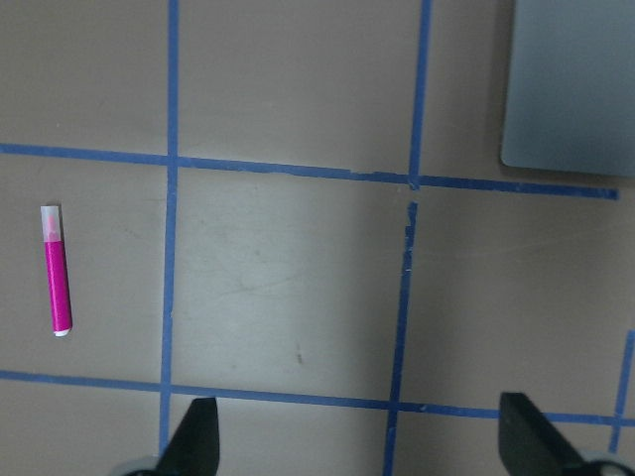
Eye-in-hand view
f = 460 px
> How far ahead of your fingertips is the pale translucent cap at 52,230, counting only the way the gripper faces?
approximately 0.291 m
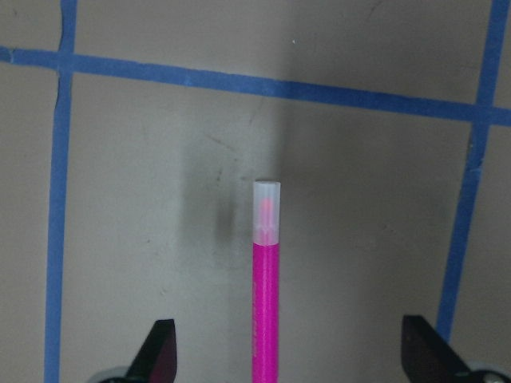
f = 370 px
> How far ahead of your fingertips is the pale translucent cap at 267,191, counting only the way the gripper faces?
approximately 0.040 m
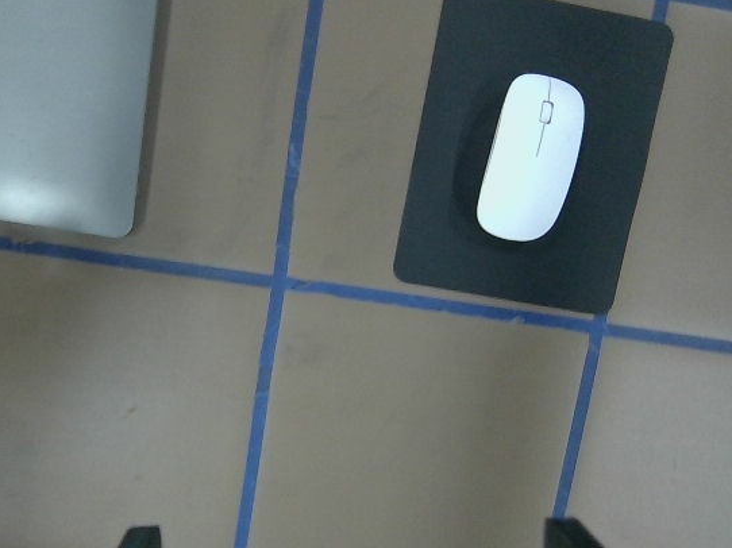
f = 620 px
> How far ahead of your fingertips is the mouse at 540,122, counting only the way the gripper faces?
approximately 0.273 m
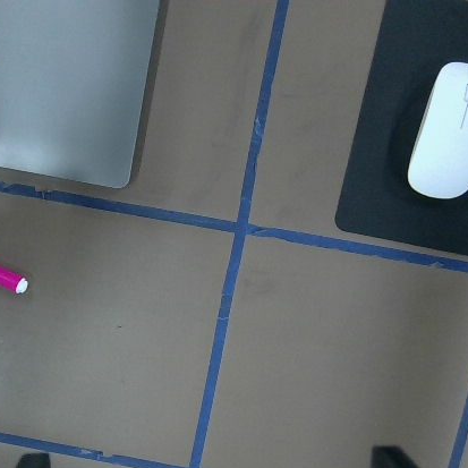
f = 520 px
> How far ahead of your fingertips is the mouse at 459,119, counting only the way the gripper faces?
approximately 0.285 m
